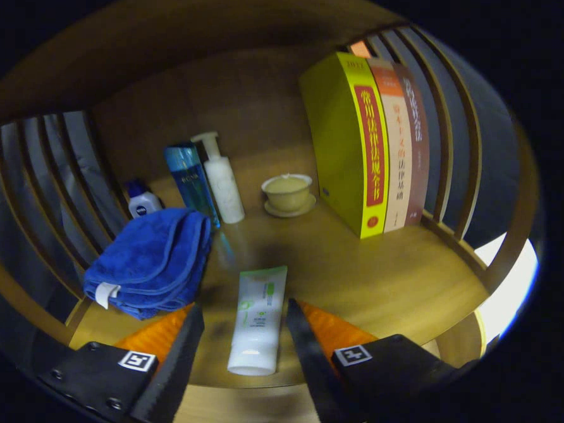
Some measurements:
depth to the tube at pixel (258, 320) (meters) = 0.15
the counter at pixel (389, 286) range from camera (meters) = 0.20
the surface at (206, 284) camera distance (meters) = 0.24
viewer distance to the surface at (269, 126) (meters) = 0.35
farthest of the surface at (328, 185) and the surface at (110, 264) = surface at (328, 185)
